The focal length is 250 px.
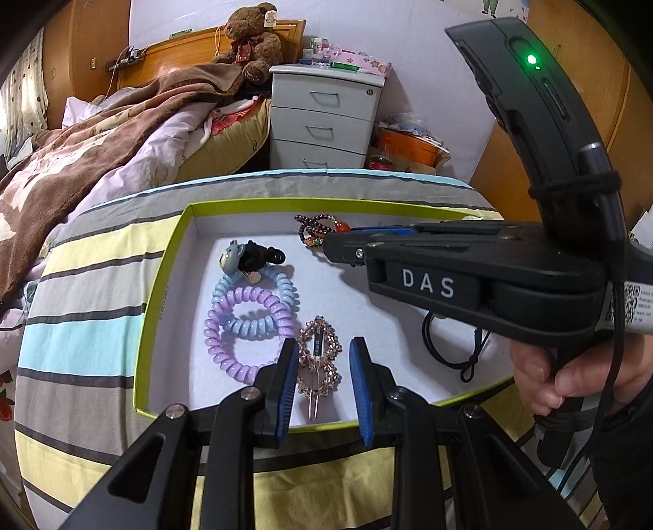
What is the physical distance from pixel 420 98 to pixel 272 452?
141.5 cm

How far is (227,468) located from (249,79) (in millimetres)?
1093

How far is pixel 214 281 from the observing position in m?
0.164

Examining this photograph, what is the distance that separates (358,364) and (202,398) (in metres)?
0.088

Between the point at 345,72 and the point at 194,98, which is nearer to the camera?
the point at 194,98

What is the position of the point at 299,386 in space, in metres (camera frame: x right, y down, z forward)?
(-0.013, 0.057, 0.126)

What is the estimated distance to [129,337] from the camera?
128mm

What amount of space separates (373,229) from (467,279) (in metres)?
0.109

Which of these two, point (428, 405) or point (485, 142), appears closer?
point (428, 405)

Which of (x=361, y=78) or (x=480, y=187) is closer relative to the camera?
(x=361, y=78)

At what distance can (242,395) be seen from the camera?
0.249 feet

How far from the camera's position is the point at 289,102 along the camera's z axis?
0.739 metres

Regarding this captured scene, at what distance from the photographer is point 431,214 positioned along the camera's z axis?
0.675 ft

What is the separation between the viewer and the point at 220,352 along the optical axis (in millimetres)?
126

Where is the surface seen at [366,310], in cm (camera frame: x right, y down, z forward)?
(2.9, 2.0, 16.6)

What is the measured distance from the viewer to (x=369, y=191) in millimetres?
263

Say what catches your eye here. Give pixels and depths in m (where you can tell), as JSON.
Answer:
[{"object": "green indicator light", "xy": [531, 59]}, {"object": "green-rimmed box", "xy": [163, 285], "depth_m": 0.129}, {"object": "striped cloth", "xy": [82, 285]}, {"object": "rhinestone hair clip", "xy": [319, 358], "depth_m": 0.137}]

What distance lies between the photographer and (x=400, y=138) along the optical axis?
95.8 centimetres
